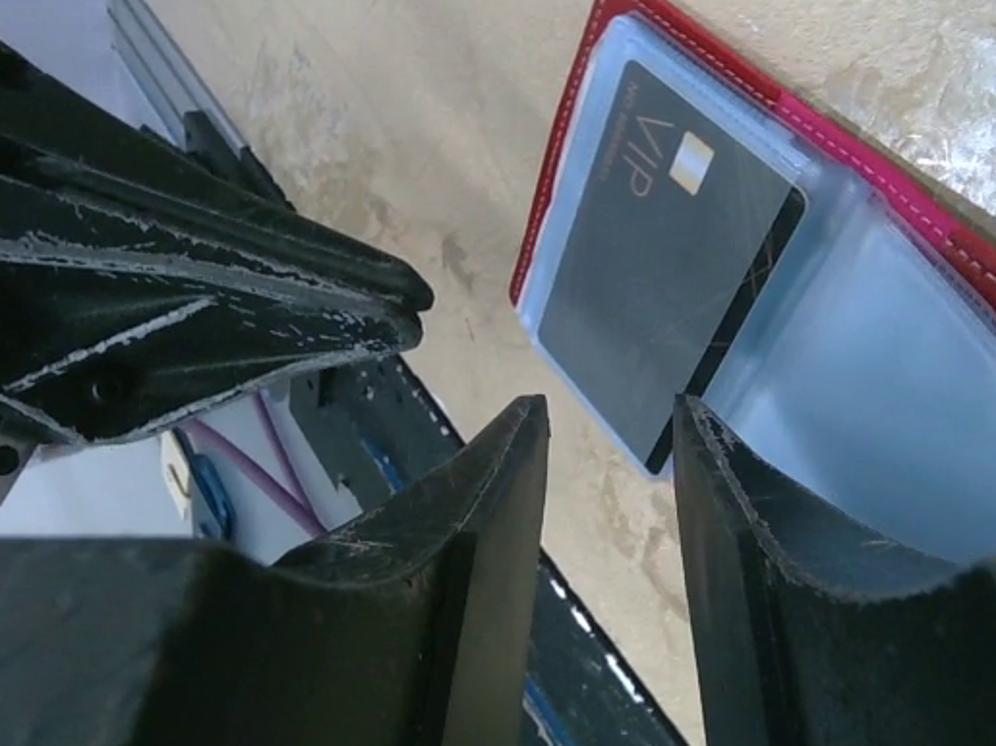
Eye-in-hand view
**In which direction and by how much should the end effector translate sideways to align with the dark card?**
Right: 0.017 m

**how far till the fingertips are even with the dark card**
0.036 m

